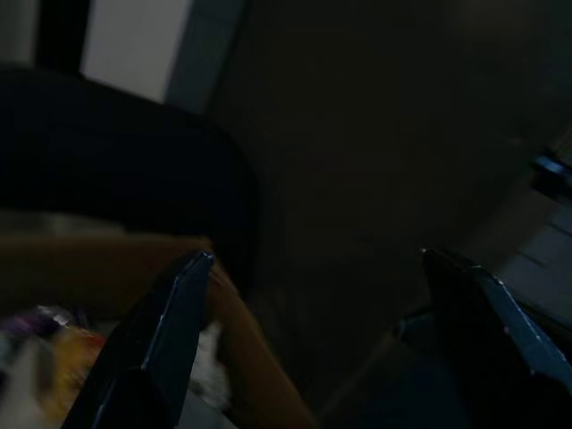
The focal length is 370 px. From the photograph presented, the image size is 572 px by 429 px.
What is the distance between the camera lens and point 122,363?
66mm

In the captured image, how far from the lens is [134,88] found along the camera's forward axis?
0.57m

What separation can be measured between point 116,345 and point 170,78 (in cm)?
56.3

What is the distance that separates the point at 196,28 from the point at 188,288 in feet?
1.87

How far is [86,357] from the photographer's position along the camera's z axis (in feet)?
0.97

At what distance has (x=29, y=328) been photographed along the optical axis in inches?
13.34

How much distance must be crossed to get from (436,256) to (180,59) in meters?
0.56

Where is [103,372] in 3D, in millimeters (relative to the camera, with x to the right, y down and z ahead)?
(-34, 29, 66)

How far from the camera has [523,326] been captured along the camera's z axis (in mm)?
71

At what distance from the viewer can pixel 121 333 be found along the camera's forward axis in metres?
0.07

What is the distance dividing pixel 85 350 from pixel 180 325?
0.28 m

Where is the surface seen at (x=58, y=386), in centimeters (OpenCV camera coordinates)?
(-17.8, 13.4, 27.9)

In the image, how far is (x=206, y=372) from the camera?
37.4 cm

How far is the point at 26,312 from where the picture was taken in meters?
0.36

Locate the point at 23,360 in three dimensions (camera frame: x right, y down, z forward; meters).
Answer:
(-0.224, 0.124, 0.306)

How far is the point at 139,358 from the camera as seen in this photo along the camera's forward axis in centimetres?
6.7
